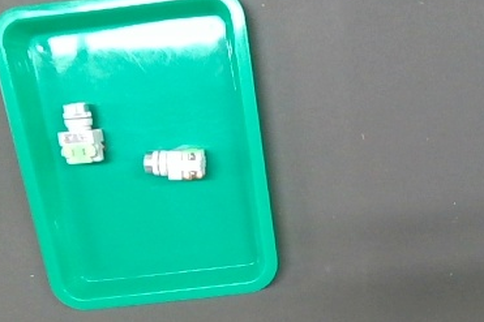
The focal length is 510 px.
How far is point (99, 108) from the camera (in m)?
0.560
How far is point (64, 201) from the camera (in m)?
0.584
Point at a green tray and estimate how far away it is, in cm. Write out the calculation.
Location: (158, 61)
Opposite edges: (20, 164), (260, 133)
Size in the image = sqrt((260 - 20)**2 + (164 - 133)**2) = 242 px
Actual size ~ 26.6 cm
Depth = focal length * actual size / size in the image = 510 * 26.6 / 242 = 56.1 cm
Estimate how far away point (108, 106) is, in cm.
55.9
